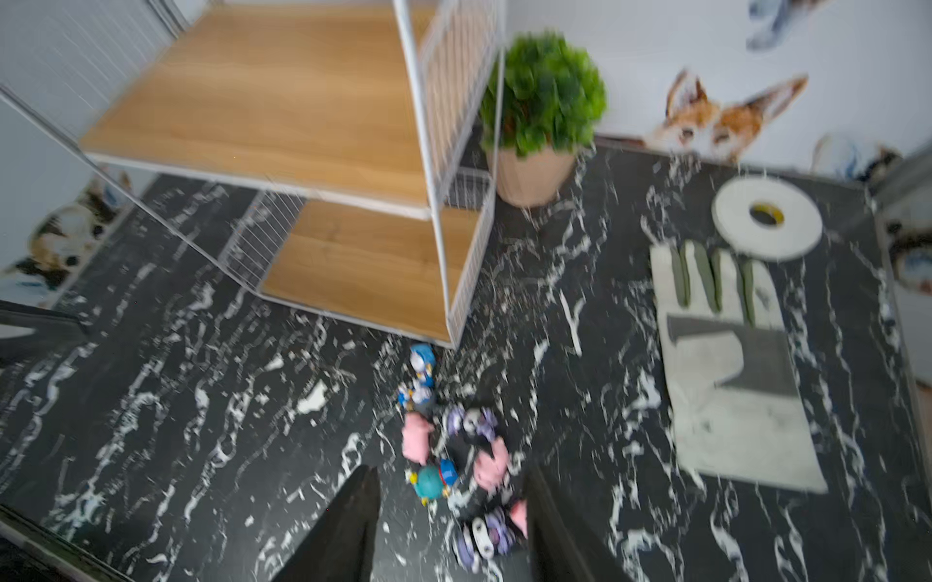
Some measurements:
Prompt: If the potted plant were nudged slightly to the left from the camera's view, would the potted plant and the white-and-grey work glove end up closer together or further apart?
Response: further apart

Prompt: From the camera's view, does putting your hand on the left side of the white-and-grey work glove and pushing move the white-and-grey work glove toward the potted plant?
Response: no

